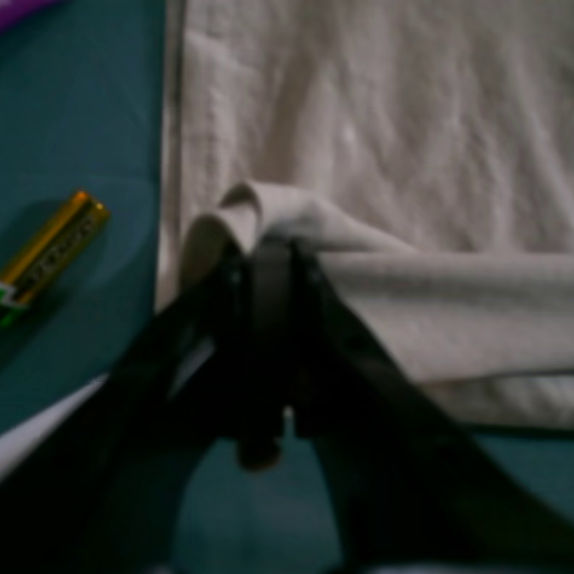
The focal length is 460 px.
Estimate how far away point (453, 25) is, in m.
0.185
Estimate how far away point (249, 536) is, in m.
0.159
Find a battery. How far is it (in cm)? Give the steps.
Pixel: (32, 269)
Edges: (25, 245), (57, 275)
Apparent size = √((57 − 25)² + (275 − 245)²) = 44 px
Real size ≈ 1.3 cm
Distance from the camera = focal length × real size ÷ apparent size = 460 × 1.3 ÷ 44 = 13.6 cm
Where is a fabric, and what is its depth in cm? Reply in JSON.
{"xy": [529, 156], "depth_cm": 18.8}
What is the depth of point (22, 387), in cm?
15.0
